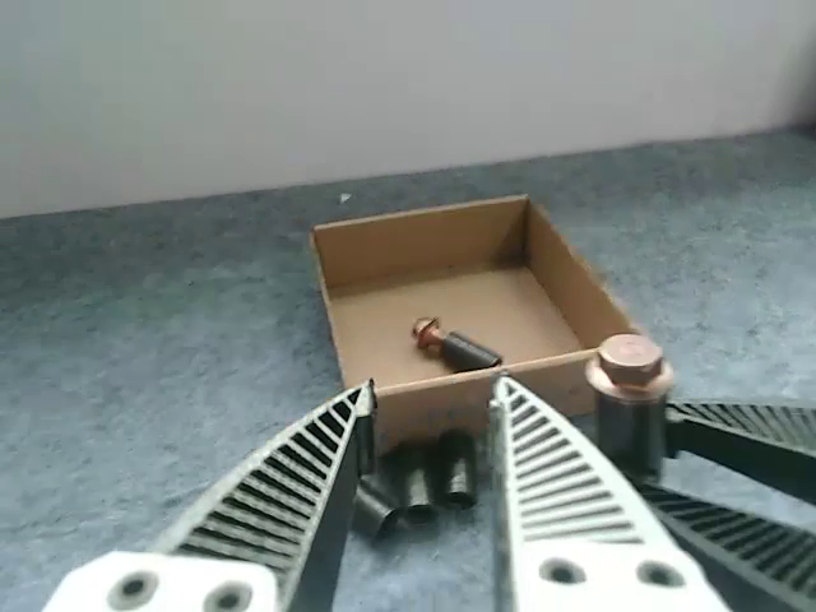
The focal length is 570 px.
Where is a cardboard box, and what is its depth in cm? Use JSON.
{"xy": [486, 267], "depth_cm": 41.8}
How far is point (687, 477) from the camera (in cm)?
28.8
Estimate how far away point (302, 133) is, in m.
0.484
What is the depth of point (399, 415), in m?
0.275
